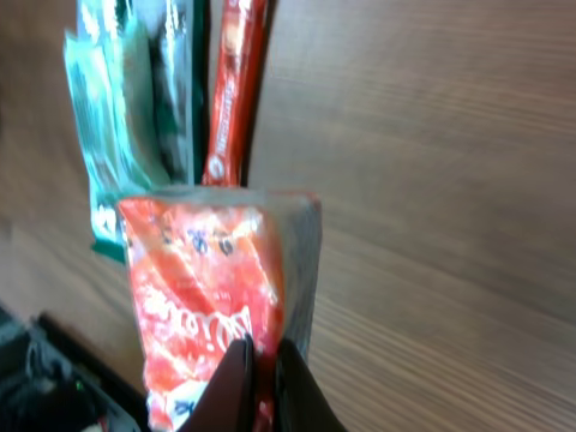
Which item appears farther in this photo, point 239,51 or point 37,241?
point 37,241

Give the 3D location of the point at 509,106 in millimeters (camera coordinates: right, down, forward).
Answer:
(98, -49, 178)

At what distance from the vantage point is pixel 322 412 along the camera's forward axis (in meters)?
0.061

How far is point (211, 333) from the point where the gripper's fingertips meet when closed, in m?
0.015

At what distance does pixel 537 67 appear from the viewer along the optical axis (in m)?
0.170

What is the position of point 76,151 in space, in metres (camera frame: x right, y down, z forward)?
(-0.211, -0.064, 0.373)

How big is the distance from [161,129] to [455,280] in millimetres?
219

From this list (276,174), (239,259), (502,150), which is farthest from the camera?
(276,174)

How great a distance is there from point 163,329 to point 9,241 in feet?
1.802

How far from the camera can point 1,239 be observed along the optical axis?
0.535m

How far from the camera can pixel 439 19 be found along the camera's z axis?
18.4cm

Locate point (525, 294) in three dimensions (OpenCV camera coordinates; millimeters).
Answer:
(114, 38, 195)

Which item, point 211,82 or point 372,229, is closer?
point 372,229

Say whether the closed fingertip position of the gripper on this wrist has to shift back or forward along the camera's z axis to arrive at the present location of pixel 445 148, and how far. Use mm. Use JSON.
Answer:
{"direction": "forward", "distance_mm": 102}

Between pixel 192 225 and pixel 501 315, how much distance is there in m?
0.176

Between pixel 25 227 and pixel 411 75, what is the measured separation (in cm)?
49.9

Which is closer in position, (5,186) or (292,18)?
(292,18)

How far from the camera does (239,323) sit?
94 millimetres

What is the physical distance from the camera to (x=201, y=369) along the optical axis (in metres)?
0.104

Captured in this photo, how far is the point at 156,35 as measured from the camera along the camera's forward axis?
0.850ft

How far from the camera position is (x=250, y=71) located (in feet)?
0.772

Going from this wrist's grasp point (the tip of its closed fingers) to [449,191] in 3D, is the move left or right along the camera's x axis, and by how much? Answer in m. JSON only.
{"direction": "right", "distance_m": 0.087}

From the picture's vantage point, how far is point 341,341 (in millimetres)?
260

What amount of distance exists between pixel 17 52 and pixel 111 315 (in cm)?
29.6

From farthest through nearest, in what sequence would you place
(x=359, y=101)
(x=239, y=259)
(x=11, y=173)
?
(x=11, y=173) → (x=359, y=101) → (x=239, y=259)

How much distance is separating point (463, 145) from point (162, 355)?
0.537 feet

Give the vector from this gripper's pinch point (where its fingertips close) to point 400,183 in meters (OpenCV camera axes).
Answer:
(0.066, -0.052, 0.118)
